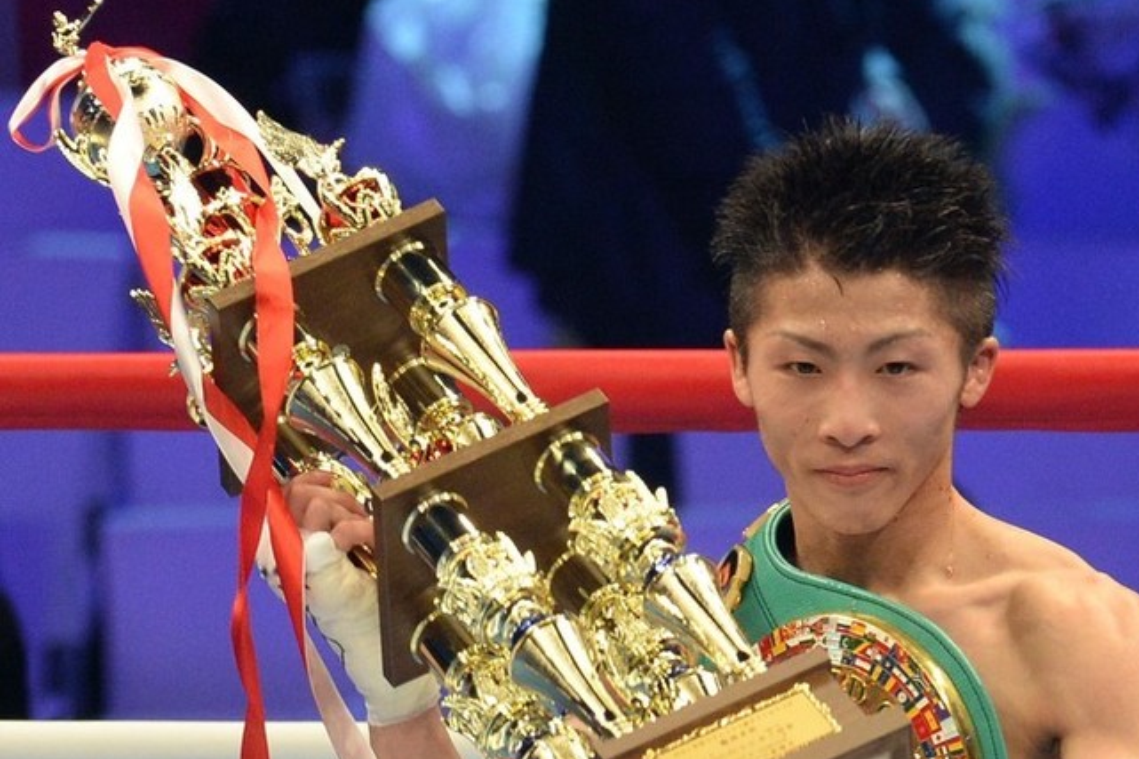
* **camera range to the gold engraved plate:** 2.9 meters
